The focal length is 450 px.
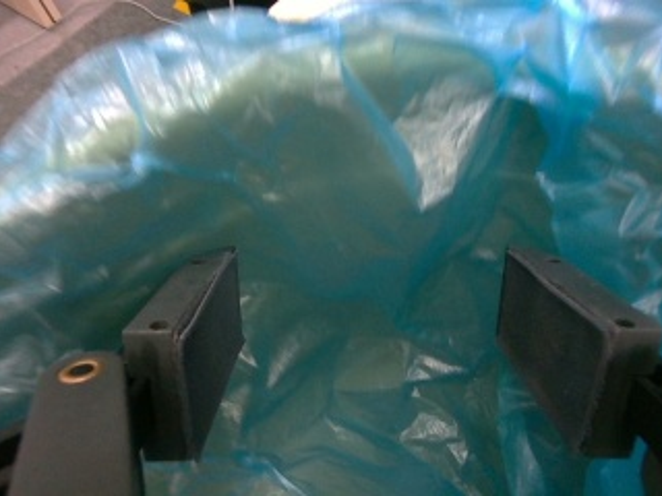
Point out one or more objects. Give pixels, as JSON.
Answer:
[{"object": "crinkled blue bag", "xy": [365, 187]}]

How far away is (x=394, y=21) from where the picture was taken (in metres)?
0.09

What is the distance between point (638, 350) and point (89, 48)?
4.991ft

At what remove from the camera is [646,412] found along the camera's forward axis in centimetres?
6.6

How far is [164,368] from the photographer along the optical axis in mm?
69

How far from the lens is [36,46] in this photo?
1.28m

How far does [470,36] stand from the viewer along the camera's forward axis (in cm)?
8.6

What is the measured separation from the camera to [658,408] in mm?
64

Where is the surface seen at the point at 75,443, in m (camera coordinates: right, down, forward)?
(-0.031, 0.024, 0.054)

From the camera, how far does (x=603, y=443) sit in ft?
0.24

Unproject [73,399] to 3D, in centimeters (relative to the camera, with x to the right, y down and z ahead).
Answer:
(-3.5, 2.1, 6.1)

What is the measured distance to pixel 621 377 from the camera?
70 millimetres
